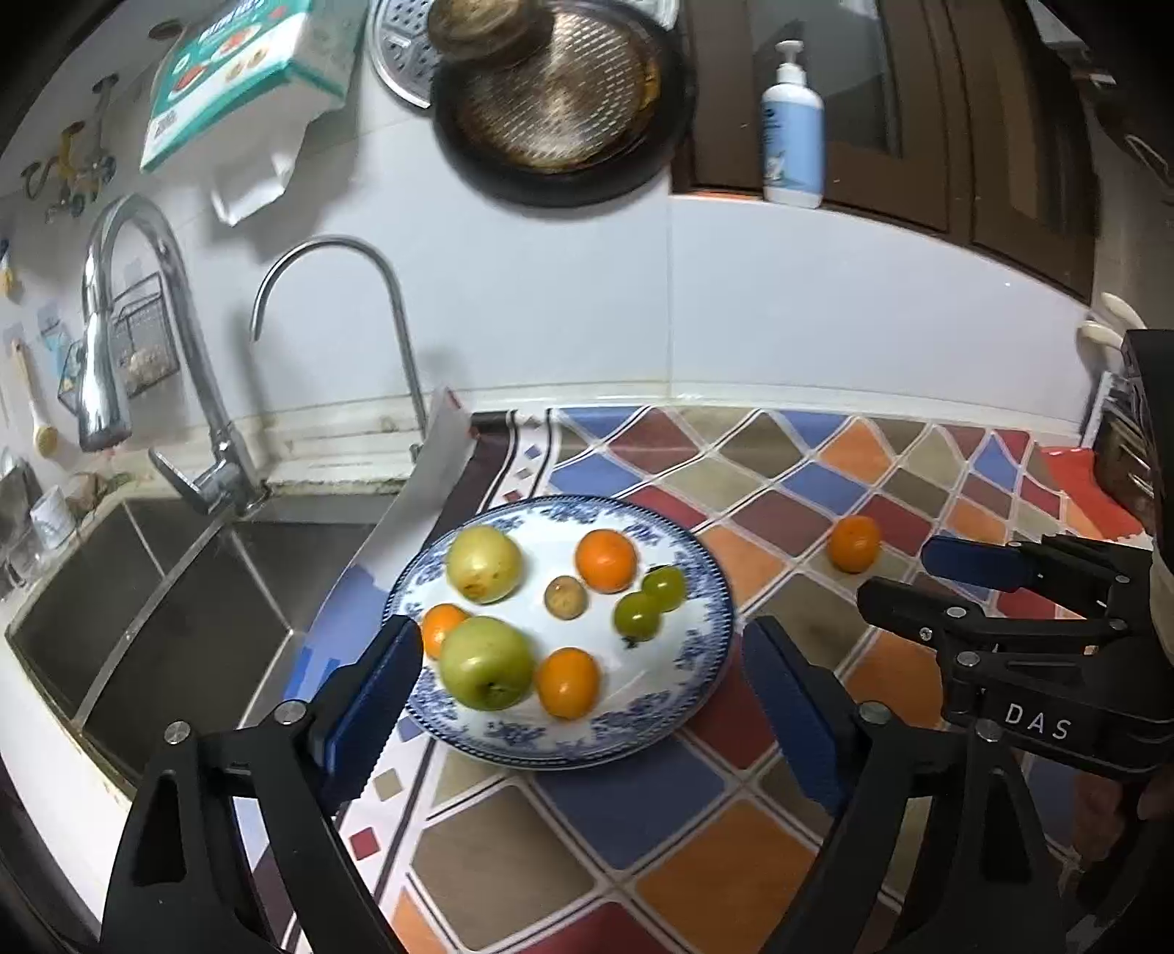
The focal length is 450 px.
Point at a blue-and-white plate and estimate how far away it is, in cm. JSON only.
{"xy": [658, 680], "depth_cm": 22.3}
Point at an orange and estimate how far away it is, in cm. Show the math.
Location: (605, 555)
Edge pixels: (606, 530), (606, 593)
Apparent size = 593 − 530 = 63 px
True size ≈ 3.9 cm
Depth = focal length × true size / apparent size = 450 × 3.9 / 63 = 27.9 cm
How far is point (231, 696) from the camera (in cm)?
23.7
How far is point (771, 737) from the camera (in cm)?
19.4
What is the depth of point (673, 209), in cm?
33.6
